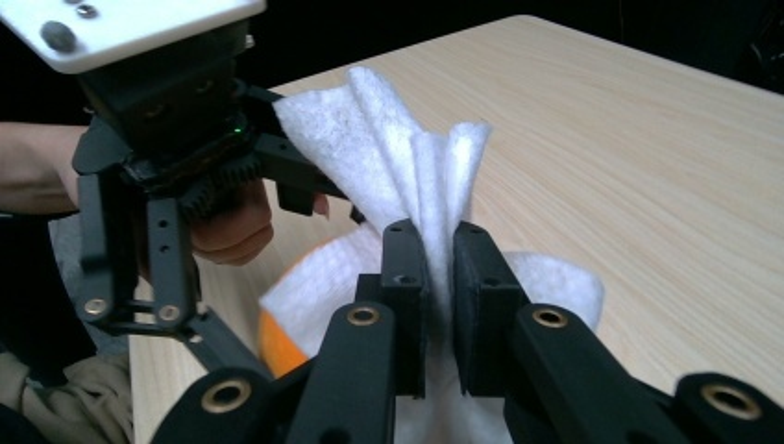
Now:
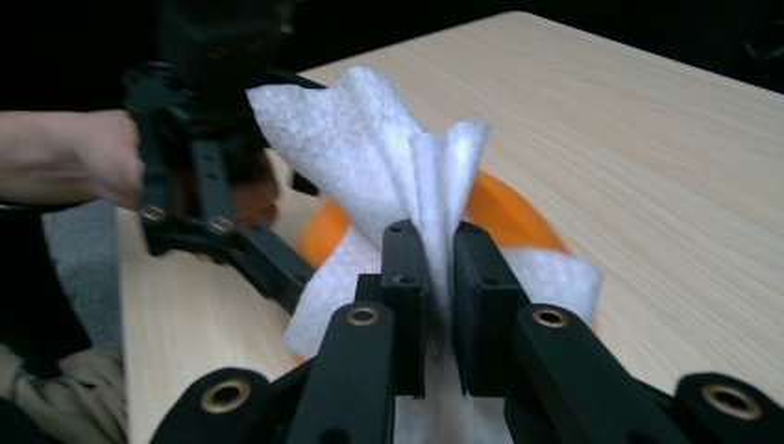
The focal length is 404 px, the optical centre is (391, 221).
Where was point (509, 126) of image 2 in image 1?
[515, 132]
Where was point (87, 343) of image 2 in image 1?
[92, 349]
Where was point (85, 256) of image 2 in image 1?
hidden
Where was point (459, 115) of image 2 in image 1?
[463, 119]
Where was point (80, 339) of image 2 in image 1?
[85, 344]
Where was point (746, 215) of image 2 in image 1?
[757, 223]
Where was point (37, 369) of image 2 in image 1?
[43, 376]
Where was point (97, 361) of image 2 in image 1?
[102, 369]
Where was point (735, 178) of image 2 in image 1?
[745, 185]
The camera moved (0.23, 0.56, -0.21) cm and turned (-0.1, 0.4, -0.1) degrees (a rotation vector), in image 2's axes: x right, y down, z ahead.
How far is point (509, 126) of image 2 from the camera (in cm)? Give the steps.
In image 1: (515, 132)
Lens distortion: small
With the camera's turn undone = (515, 132) rotated by (0.1, -0.4, 0.1) degrees = (512, 132)
Parallax in y = 132 - 126 = 6 px, too small to triangulate
Depth by eye ≈ 39.1 cm
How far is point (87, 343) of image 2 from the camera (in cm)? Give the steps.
In image 1: (92, 349)
Lens distortion: small
With the camera's turn undone = (92, 349) rotated by (0.1, -0.4, 0.1) degrees = (88, 348)
Parallax in y = 348 - 343 = 5 px, too small to triangulate
Depth by eye ≈ 42.3 cm
